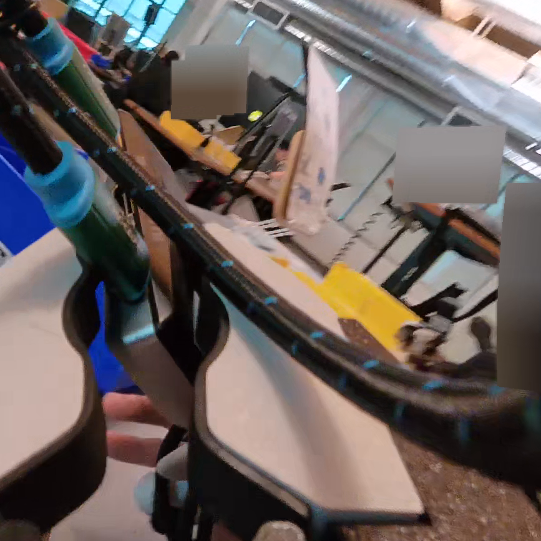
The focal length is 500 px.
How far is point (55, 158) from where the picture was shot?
79mm

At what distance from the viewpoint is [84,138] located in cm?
9.2

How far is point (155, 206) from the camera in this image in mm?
98

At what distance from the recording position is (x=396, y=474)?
0.236ft

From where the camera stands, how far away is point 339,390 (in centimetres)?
7.6

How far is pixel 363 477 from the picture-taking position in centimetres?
7.1
